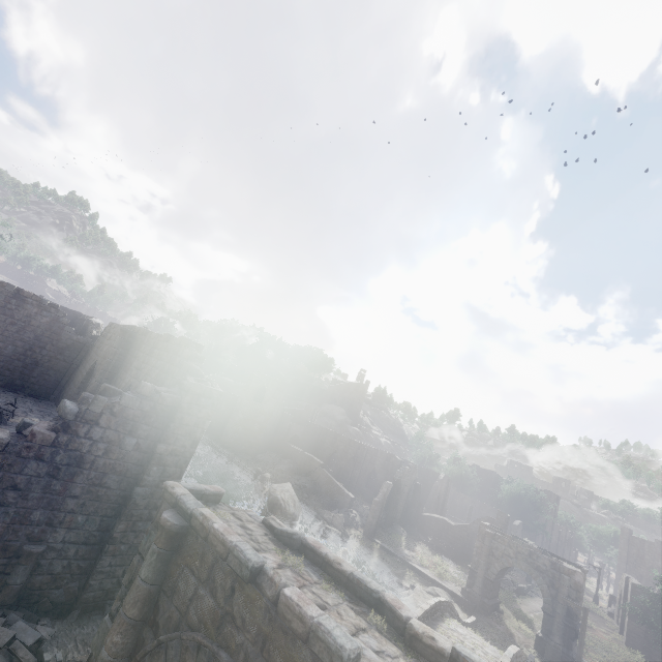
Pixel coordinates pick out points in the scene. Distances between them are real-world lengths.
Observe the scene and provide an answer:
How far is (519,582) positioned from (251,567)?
164 feet

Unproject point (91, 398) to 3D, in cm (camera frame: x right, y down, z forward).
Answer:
(-745, 211, 1030)

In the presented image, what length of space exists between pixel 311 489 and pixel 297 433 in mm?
13476

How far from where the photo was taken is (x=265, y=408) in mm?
48844

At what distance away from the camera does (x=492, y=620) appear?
26.4 m

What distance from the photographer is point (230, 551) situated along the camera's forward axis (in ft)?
20.0

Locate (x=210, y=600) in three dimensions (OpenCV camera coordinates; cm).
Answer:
(-216, 483, 593)

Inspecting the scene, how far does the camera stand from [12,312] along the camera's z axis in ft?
74.7

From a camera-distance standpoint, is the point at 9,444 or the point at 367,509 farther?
the point at 367,509

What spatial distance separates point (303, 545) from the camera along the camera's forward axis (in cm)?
771

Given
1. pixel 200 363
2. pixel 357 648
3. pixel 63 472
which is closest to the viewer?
pixel 357 648

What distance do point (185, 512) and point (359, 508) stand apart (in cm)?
3943

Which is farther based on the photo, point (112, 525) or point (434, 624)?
point (434, 624)

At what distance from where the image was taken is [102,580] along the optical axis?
10234 millimetres

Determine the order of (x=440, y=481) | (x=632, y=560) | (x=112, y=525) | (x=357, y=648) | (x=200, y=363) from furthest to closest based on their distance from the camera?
(x=632, y=560) → (x=440, y=481) → (x=200, y=363) → (x=112, y=525) → (x=357, y=648)

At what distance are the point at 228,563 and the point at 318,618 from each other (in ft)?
6.79

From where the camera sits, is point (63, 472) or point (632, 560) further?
point (632, 560)

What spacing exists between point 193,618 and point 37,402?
24.1 m

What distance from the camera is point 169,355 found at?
14562 millimetres

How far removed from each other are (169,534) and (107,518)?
213 inches

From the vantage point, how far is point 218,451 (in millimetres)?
45562

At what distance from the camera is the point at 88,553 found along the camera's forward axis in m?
10.2

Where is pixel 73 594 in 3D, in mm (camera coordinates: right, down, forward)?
(-7723, 7910, 9945)
